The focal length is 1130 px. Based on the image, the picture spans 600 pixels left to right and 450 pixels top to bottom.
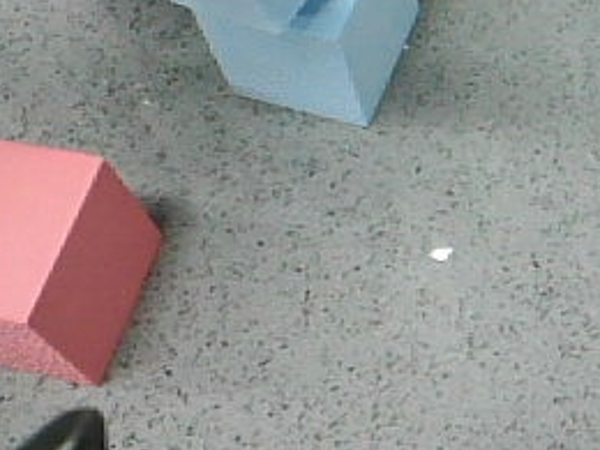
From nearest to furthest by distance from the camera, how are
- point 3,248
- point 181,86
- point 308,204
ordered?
point 3,248, point 308,204, point 181,86

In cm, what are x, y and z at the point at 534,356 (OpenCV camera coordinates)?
(8.1, 4.6, 38.9)

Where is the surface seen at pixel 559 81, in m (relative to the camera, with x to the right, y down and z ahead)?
(0.102, -0.056, 0.438)

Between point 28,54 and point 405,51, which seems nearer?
point 405,51

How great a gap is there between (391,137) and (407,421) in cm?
11.5

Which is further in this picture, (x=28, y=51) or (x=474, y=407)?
(x=28, y=51)

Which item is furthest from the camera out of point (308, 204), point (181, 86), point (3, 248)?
point (181, 86)

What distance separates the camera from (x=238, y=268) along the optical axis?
0.431m

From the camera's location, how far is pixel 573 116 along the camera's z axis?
16.90 inches

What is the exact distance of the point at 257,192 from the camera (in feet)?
1.461

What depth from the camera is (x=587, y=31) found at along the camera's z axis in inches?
17.55

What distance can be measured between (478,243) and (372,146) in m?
0.061

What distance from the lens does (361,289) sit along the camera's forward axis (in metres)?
0.416

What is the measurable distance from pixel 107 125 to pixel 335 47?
0.119 meters

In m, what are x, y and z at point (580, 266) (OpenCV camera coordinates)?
(0.100, 0.015, 0.400)

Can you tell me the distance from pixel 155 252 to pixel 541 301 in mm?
147

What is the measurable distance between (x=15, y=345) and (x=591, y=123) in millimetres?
222

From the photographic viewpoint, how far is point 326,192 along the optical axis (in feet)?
1.438

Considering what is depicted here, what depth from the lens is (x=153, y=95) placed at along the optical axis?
18.85 inches

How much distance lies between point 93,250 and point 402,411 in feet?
0.388

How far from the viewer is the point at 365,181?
43.7 cm

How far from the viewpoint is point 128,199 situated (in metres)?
0.413
